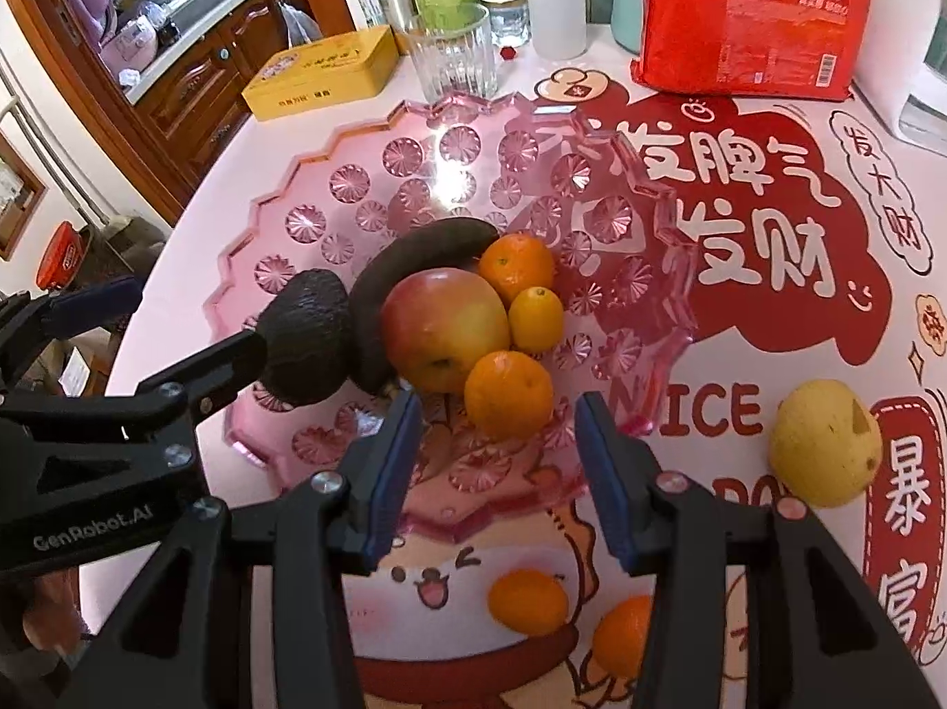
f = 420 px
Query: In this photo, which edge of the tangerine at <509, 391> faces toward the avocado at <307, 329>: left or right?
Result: left
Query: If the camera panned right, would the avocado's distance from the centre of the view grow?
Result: yes
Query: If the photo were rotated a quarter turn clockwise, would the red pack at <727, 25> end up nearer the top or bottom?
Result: bottom
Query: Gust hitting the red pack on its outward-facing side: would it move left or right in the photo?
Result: left
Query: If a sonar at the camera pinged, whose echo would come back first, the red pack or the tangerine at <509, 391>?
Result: the tangerine
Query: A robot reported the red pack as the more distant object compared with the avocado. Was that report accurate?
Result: yes
